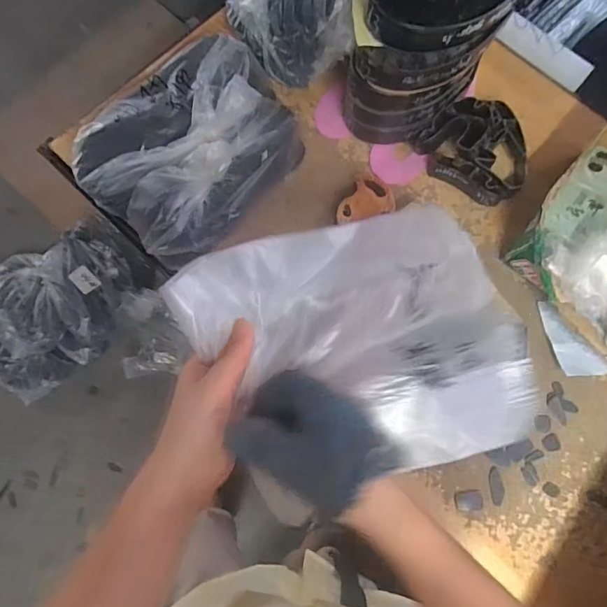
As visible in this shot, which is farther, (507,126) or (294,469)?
(507,126)

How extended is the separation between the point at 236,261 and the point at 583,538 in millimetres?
525

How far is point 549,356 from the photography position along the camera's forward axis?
1.987 feet

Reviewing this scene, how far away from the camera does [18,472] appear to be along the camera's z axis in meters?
1.247

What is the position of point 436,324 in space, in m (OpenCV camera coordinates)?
(0.116, 0.018, 0.416)

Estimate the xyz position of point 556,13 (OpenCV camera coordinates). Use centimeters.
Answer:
(45.6, -52.2, 85.9)

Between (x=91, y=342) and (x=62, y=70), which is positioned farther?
(x=62, y=70)

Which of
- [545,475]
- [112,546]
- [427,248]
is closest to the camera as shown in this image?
[112,546]

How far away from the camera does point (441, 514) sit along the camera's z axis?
1.830 feet

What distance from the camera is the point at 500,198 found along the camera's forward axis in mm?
648

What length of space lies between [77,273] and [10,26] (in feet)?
3.300

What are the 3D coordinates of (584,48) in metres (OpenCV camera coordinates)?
(0.614, -0.558, 1.043)

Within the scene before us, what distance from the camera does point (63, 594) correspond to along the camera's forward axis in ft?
0.950

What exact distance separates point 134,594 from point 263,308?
0.200m

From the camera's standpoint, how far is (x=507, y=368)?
41.6cm

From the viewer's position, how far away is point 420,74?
0.539 metres

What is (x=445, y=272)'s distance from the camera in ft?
1.391

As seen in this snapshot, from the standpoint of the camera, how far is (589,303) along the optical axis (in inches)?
22.94

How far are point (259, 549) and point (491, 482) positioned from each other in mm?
676

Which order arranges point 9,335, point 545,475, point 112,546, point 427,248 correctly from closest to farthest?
point 112,546 < point 427,248 < point 545,475 < point 9,335

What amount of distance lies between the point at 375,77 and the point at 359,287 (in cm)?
29.6

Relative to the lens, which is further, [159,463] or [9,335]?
[9,335]
